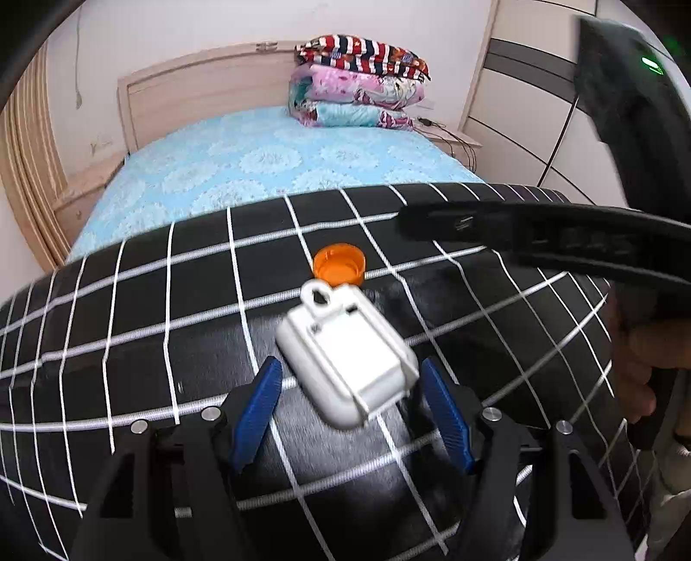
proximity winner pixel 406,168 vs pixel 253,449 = pixel 253,449
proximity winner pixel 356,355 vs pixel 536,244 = pixel 536,244
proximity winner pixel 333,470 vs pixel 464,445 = pixel 464,445
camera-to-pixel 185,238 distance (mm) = 165
